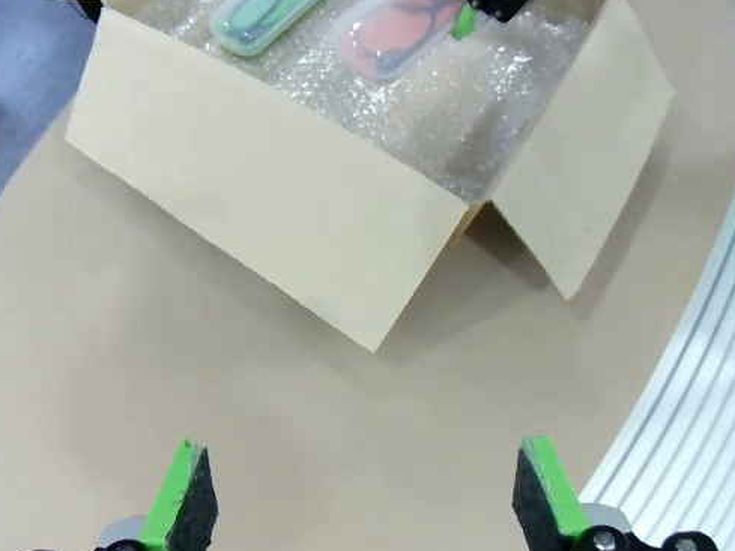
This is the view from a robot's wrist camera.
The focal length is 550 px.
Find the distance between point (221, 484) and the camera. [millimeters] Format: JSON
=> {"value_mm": 406}
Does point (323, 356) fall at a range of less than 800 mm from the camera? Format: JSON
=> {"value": true}
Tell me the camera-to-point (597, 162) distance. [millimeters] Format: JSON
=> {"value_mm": 390}
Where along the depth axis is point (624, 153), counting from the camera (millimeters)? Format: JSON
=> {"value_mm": 407}
